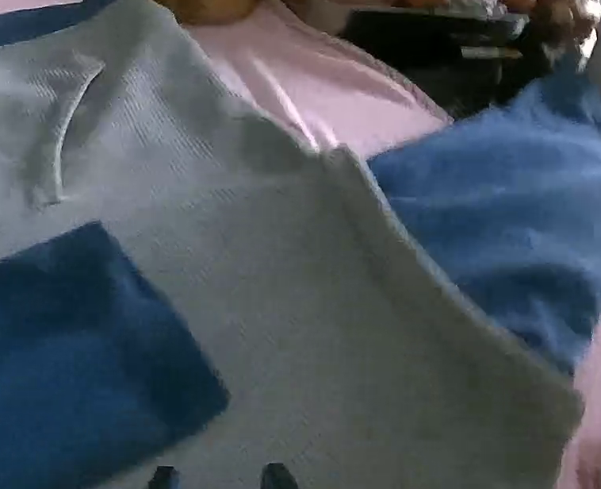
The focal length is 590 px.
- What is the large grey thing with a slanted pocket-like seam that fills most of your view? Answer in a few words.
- A piece of fabric, likely a garment.
- Depth of the spot at <344, 72> from the viewer?
- 38.0 cm
- How far off is the spot at <231, 159> from whoever took this picture?
- 27.0 cm
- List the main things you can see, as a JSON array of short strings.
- ["grey garment", "blue fabric on the left", "blue fabric on the right", "pink cloth", "dark object in the background"]
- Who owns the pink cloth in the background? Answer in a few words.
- Can't tell from the photo.
- Estimate the distance from the camera to the spot @ <309, 72>.
- 37.6 cm
